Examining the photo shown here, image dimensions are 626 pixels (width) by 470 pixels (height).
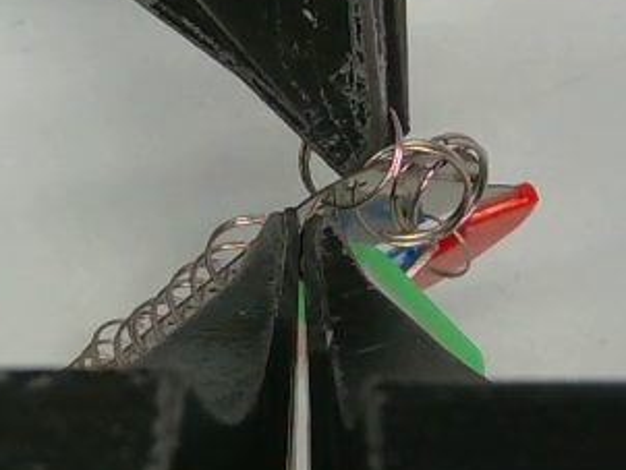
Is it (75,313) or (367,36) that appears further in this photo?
(75,313)

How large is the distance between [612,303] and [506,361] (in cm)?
7.2

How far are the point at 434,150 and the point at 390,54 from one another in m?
0.02

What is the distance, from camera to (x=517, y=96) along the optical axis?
1.473 feet

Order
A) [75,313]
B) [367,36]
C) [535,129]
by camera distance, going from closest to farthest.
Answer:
[367,36], [75,313], [535,129]

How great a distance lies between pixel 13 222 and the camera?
1.138ft

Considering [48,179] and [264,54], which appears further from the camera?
[48,179]

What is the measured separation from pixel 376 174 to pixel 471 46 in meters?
0.31

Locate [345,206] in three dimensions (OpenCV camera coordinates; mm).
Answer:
(7, -6, 165)

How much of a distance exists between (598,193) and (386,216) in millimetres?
307

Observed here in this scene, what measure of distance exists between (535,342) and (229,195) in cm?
16.5

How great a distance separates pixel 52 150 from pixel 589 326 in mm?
274

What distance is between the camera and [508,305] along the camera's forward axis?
40.5 centimetres

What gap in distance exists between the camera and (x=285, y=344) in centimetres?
9.1

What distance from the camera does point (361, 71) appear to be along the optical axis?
14.9 cm

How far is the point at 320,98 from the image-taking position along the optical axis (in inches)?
6.13

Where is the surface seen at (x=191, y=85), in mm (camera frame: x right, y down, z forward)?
(-59, -73, 391)

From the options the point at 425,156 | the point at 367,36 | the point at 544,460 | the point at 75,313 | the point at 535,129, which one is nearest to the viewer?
the point at 544,460

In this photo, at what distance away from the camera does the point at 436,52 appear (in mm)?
442

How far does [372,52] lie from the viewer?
14.7 cm

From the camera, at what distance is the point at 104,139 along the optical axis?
1.211 ft

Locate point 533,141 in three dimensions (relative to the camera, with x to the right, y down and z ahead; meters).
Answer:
(0.121, -0.052, 0.443)

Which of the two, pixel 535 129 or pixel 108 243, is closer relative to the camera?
pixel 108 243
